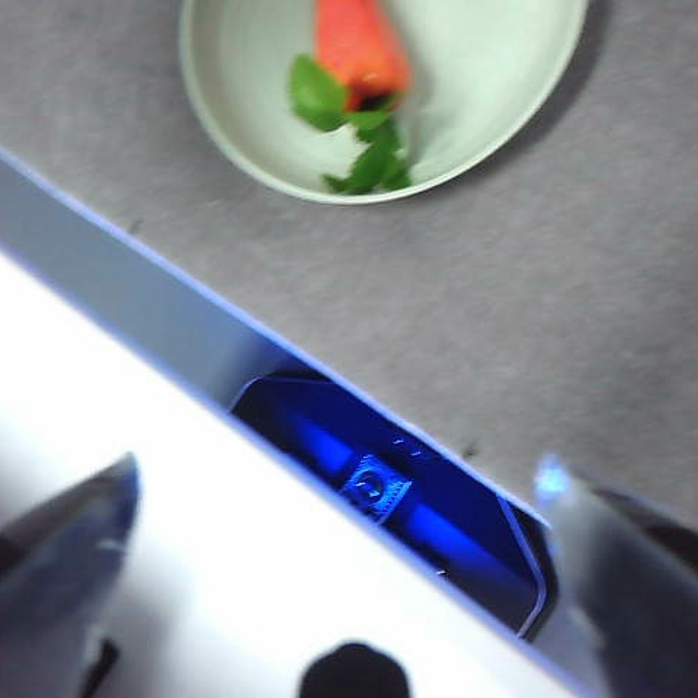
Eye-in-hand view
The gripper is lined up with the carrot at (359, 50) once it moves 0.01 m right and 0.09 m up.
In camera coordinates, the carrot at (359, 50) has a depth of 0.31 m.
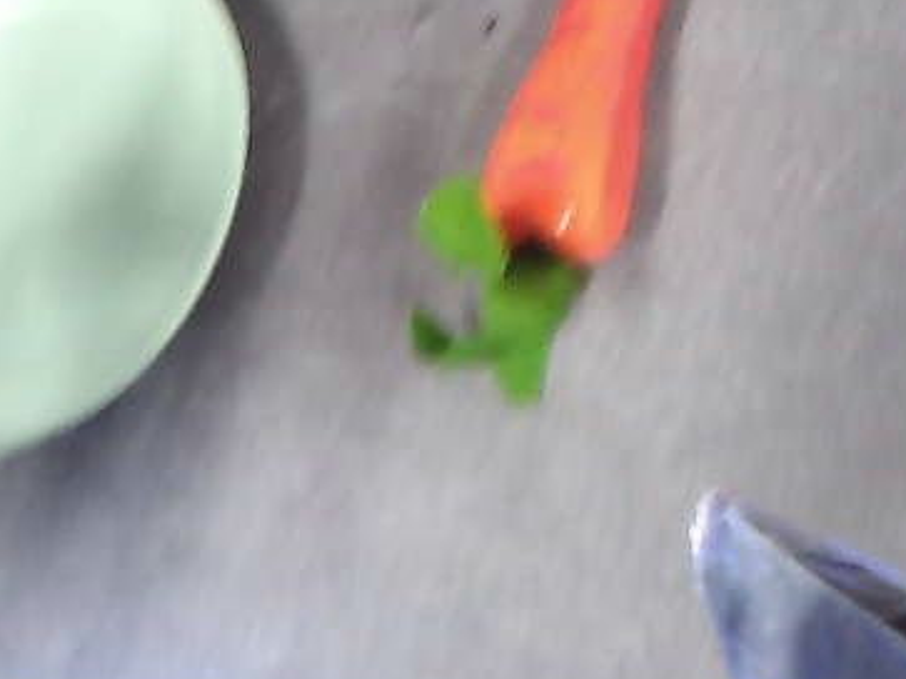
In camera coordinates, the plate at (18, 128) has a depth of 0.43 m.
